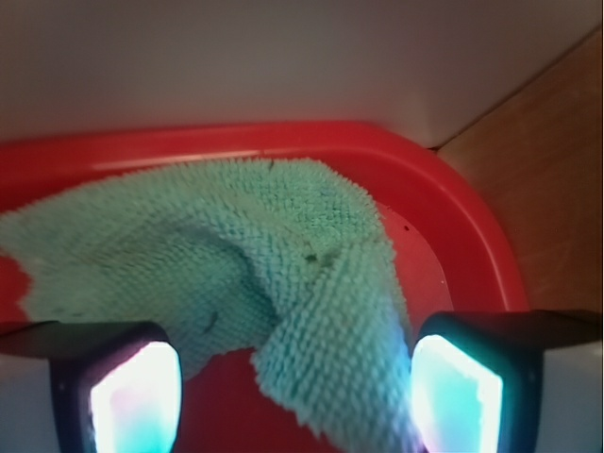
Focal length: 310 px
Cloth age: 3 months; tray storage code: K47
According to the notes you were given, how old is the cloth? The cloth is 3 months old.
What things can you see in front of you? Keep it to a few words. A cloth, a red tray, and two gripper fingers.
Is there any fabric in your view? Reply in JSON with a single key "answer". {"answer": "yes"}
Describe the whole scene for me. A crumpled, light green textured cloth with a few dark specks lies in a red tray with a raised, rounded rim. Behind the tray is a plain greyish surface, with a brown wood-like surface to the right. Your two gripper fingers show at the bottom corners, with bright glowing patches on their inner sides.
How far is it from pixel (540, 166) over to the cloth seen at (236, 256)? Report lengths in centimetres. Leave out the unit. 9.4
